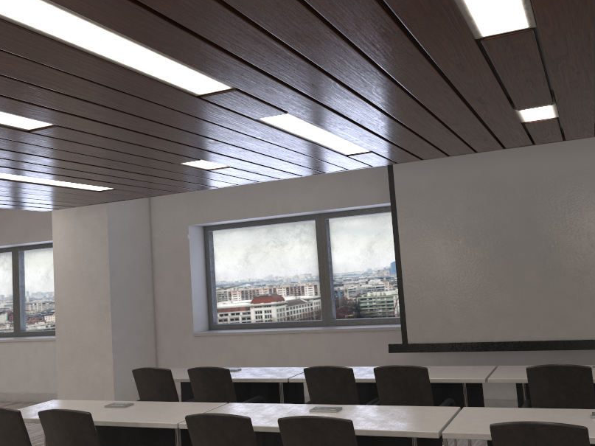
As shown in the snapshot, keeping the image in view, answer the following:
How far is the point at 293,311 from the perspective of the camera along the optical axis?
8.49 m

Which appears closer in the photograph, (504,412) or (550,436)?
(550,436)

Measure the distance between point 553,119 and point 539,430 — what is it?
226 centimetres

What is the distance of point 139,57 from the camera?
2548 millimetres

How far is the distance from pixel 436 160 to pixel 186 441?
3805 millimetres

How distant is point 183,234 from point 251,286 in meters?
1.13

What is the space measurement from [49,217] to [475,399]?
23.0ft

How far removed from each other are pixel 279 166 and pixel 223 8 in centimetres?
319

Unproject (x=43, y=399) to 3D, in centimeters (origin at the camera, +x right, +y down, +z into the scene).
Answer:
(-367, 256, 956)

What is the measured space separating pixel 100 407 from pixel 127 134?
1.94 m

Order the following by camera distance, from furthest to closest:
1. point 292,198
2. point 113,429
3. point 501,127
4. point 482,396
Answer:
point 292,198 > point 482,396 > point 113,429 > point 501,127

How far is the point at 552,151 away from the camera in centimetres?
627

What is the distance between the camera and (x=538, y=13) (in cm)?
234

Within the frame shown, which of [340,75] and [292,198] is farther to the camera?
[292,198]

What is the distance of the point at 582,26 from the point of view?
2.50 metres

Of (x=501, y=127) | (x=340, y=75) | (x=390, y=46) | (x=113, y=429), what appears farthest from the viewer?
(x=113, y=429)

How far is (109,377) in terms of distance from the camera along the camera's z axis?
8039mm

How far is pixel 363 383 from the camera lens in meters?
5.50

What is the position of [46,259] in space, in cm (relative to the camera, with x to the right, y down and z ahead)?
(-392, 56, 1027)

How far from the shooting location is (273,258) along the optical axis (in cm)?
864

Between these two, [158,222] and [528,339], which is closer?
[528,339]

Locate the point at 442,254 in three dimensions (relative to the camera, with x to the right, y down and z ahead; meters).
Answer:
(1.47, 0.32, 6.67)

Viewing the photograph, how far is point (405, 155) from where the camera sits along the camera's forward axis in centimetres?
513
